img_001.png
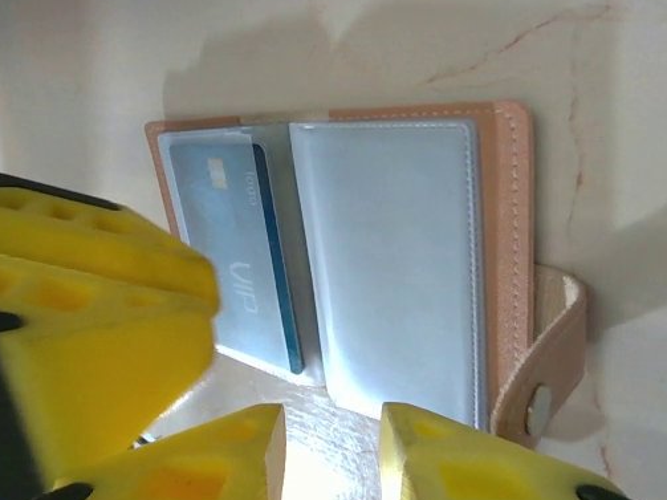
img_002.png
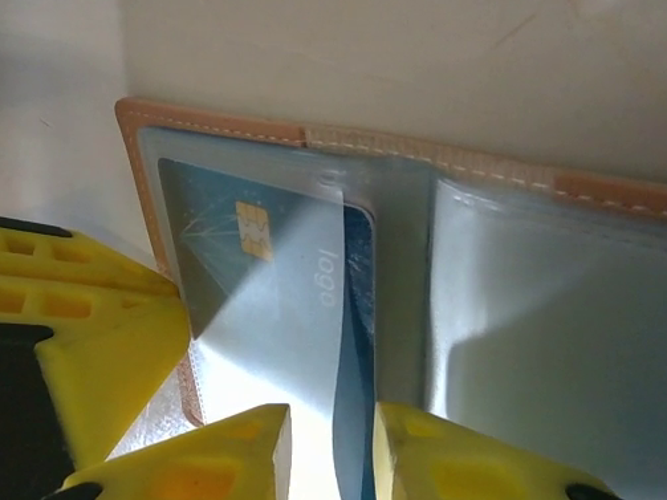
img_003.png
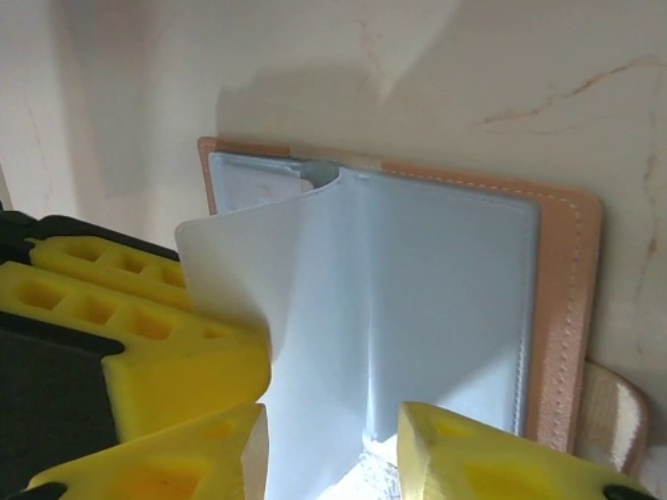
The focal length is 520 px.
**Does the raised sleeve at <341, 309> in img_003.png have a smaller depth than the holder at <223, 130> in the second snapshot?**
no

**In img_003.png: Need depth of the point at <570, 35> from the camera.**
10.0 centimeters

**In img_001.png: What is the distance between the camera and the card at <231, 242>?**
19.0 centimeters

